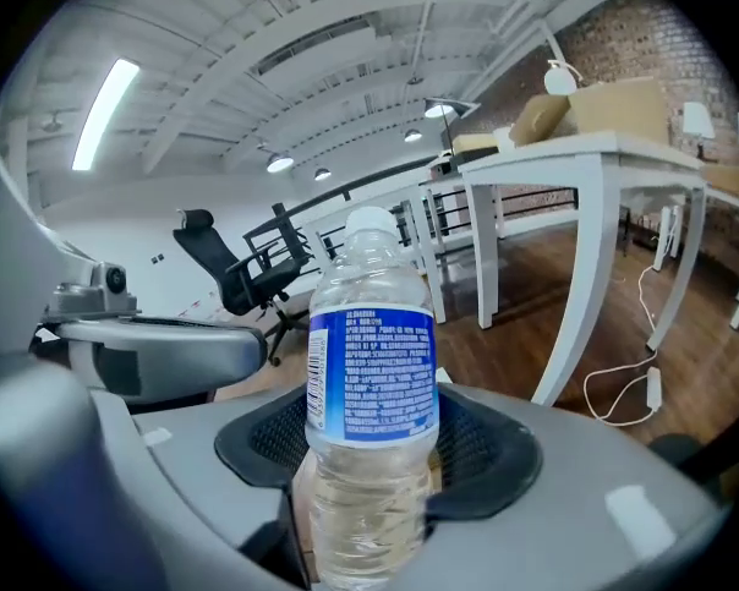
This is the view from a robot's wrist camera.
The photo places the bottle at <373, 388> at a depth of 6 centimeters.
The camera sees pixel <245, 165> at a depth of 334 centimeters.
Pixel <241, 170> sits 323 centimeters from the camera.
A straight line from pixel <474, 250> to the bottle at <373, 388> would be 196 centimeters long.
Pixel <483, 169> sits 42 centimeters from the camera.
Pixel <444, 245> sits 184 centimeters from the camera.
